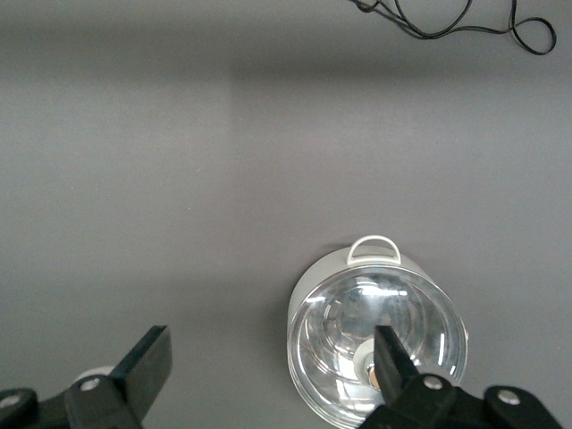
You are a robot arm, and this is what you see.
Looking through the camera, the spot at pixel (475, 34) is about 54.0 centimetres away.
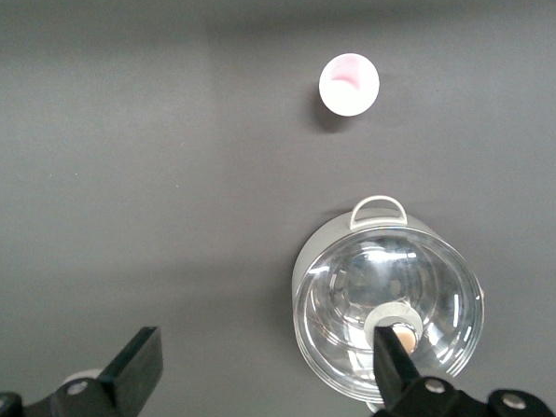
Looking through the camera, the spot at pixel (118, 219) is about 58.8 centimetres away.
